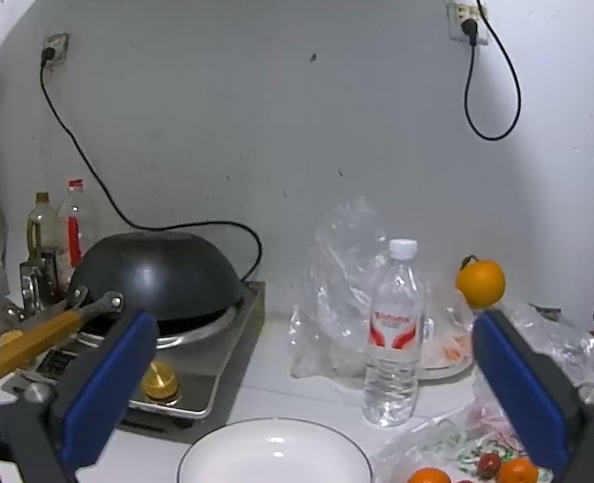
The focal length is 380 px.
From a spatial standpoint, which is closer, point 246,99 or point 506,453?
point 506,453

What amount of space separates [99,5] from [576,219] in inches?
49.73

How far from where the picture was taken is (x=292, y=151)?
73.9cm

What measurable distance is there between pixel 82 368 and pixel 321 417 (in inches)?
16.58

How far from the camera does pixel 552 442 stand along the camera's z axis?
0.198 ft

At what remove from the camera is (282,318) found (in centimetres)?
78.2

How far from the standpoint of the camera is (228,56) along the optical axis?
0.719 meters

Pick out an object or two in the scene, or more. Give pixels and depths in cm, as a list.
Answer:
- induction cooker [184, 375]: 39.5 cm
- empty white plate [274, 478]: 32.5 cm
- black wok [159, 283]: 51.5 cm

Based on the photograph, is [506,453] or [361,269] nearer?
[506,453]

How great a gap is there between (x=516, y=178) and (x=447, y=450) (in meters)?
0.584

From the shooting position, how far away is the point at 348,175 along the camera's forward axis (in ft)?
2.415

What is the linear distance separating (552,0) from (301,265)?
86.3cm

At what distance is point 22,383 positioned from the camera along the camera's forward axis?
41.8 cm

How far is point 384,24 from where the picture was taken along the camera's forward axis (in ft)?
2.218

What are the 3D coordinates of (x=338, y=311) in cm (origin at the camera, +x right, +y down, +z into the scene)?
(5.5, 9.5, 50.7)

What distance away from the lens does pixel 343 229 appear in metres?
0.577

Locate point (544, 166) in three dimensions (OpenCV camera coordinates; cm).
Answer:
(53.6, -15.0, 68.6)

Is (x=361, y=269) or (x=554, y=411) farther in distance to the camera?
(x=361, y=269)
